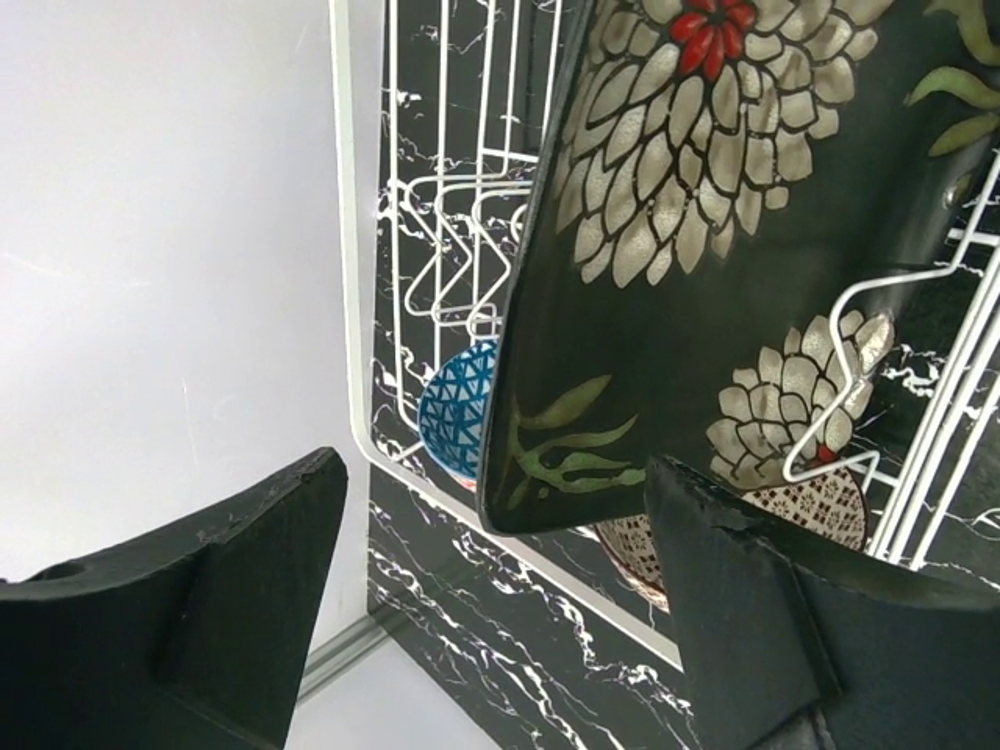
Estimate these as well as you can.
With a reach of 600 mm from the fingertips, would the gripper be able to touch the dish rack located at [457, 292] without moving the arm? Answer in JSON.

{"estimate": true}

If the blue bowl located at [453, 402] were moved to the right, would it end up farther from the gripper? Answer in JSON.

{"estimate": false}

